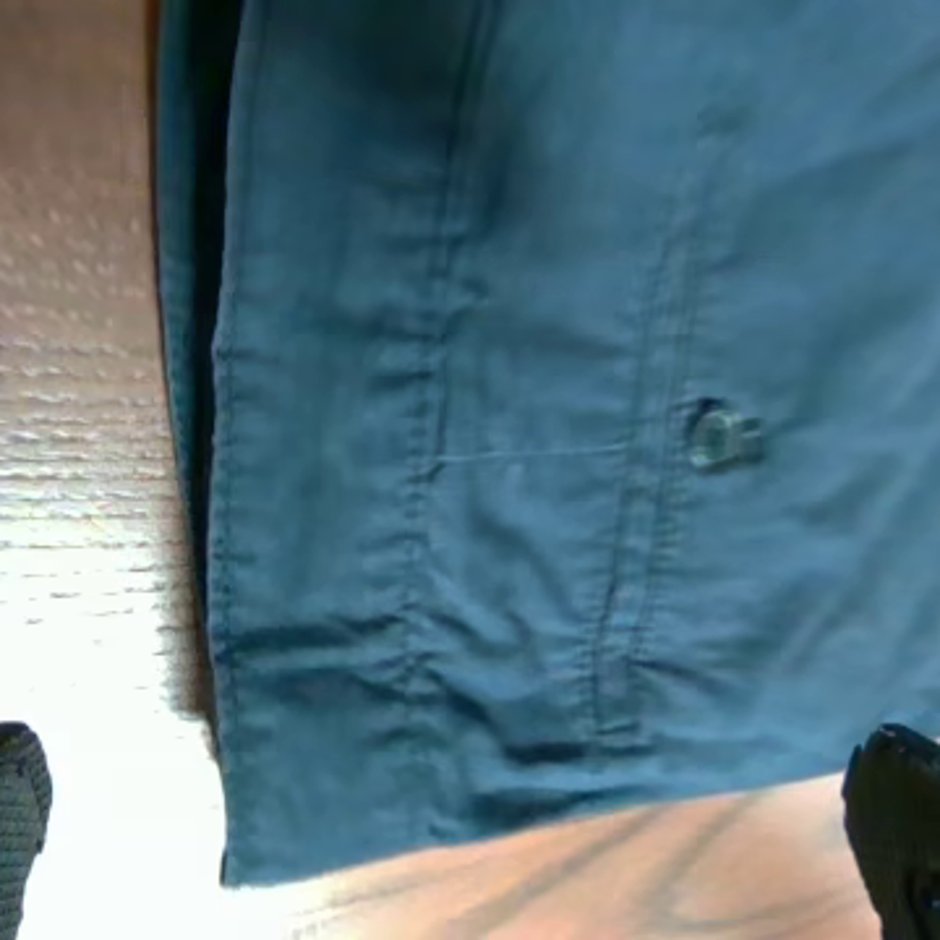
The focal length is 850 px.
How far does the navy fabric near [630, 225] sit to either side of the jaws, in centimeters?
Right: 3.7 cm.
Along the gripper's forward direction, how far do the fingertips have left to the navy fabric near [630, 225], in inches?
4.3 in.
